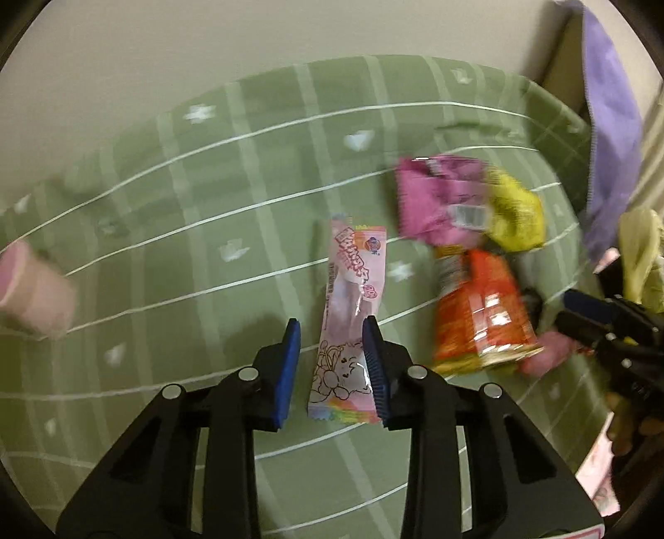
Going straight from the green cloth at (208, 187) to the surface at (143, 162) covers 0.053 m.
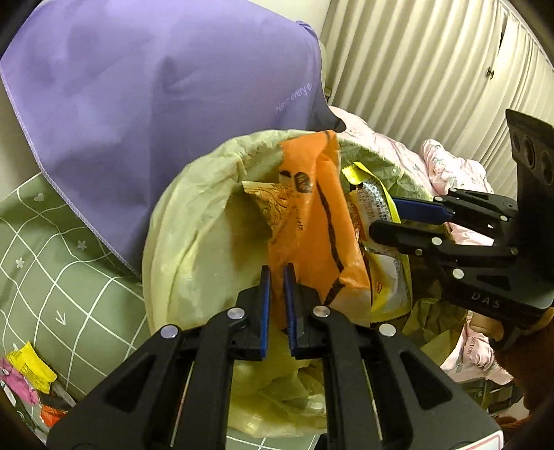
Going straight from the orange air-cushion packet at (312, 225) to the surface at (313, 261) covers 0.018 m.
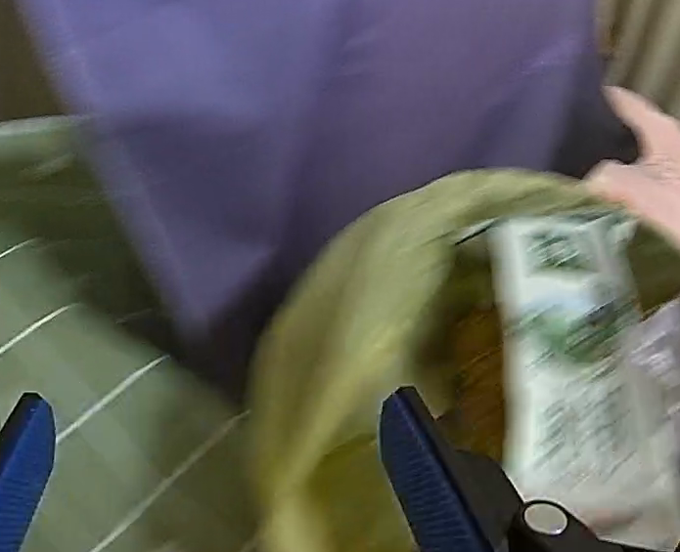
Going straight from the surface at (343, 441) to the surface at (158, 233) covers 0.137 m.
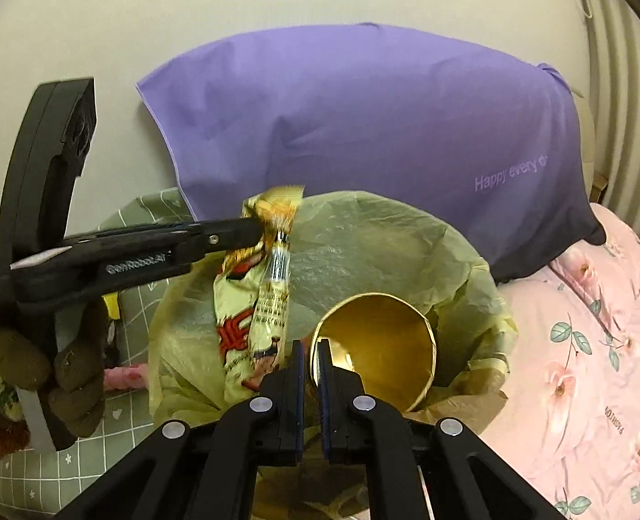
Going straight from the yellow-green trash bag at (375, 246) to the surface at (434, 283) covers 0.056 m.
